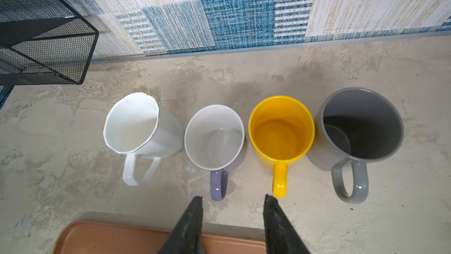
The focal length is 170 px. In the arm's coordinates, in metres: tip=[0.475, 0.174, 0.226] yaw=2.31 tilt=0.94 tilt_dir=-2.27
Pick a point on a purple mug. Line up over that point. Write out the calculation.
Purple mug: at (214, 133)
Spot straight below the gripper: (255, 203)
Error right in the image ≈ -0.068 m
Error up in the image ≈ 0.111 m
Image right, in the arm's axes = (cos(yaw), sin(yaw)) = (cos(2.31), sin(2.31)) = (-0.674, 0.739)
Image up, in the arm's axes = (-sin(yaw), cos(yaw)) = (-0.739, -0.674)
Move = error right × image right + error up × image up = -0.068 × (-0.674, 0.739) + 0.111 × (-0.739, -0.674) = (-0.036, -0.125) m
New position = tip + move = (0.475, 0.174) + (-0.036, -0.125) = (0.439, 0.049) m
Length of the move = √((-0.036)² + (-0.125)²) = 0.130 m
Lined up to begin with (within 0.02 m)? 0.130 ≥ 0.02, so no
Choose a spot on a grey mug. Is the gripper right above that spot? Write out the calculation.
Grey mug: at (357, 120)
Spot straight below the gripper: (255, 203)
Error right in the image ≈ 0.152 m
Error up in the image ≈ 0.096 m
Image right, in the arm's axes = (cos(yaw), sin(yaw)) = (cos(2.31), sin(2.31)) = (-0.674, 0.739)
Image up, in the arm's axes = (-sin(yaw), cos(yaw)) = (-0.739, -0.674)
Move = error right × image right + error up × image up = 0.152 × (-0.674, 0.739) + 0.096 × (-0.739, -0.674) = (-0.173, 0.048) m
New position = tip + move = (0.475, 0.174) + (-0.173, 0.048) = (0.302, 0.222) m
Length of the move = √((-0.173)² + 0.048²) = 0.180 m
Lined up (within 0.02 m)? 0.180 ≥ 0.02, so no
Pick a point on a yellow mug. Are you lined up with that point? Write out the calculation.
Yellow mug: at (281, 125)
Spot straight below the gripper: (255, 203)
Error right in the image ≈ 0.054 m
Error up in the image ≈ 0.114 m
Image right, in the arm's axes = (cos(yaw), sin(yaw)) = (cos(2.31), sin(2.31)) = (-0.674, 0.739)
Image up, in the arm's axes = (-sin(yaw), cos(yaw)) = (-0.739, -0.674)
Move = error right × image right + error up × image up = 0.054 × (-0.674, 0.739) + 0.114 × (-0.739, -0.674) = (-0.121, -0.037) m
New position = tip + move = (0.475, 0.174) + (-0.121, -0.037) = (0.354, 0.137) m
Length of the move = √((-0.121)² + (-0.037)²) = 0.127 m
Lined up (within 0.02 m)? 0.127 ≥ 0.02, so no
